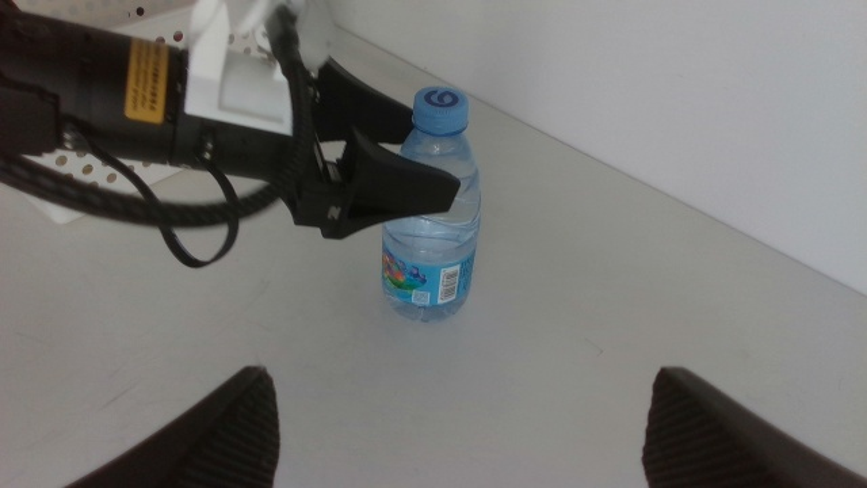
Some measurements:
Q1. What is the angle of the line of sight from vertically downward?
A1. 49°.

